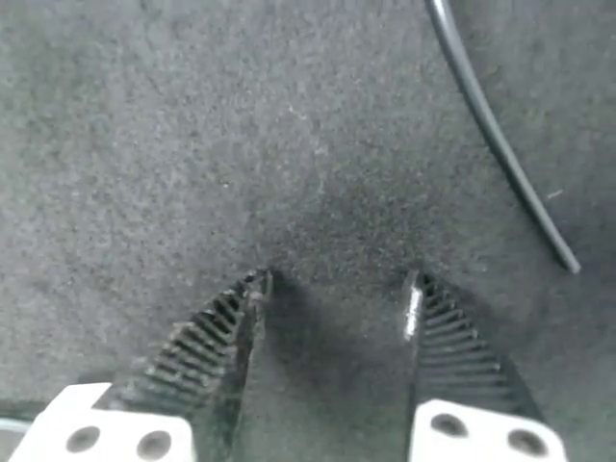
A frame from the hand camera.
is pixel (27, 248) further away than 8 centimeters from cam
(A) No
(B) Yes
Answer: (B)
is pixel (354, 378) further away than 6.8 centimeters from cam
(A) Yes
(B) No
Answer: (A)
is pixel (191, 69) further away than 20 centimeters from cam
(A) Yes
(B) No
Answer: (B)
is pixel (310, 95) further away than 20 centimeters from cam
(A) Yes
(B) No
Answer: (B)
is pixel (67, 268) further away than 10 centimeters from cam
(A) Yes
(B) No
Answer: (A)
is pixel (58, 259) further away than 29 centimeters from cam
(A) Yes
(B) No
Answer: (B)
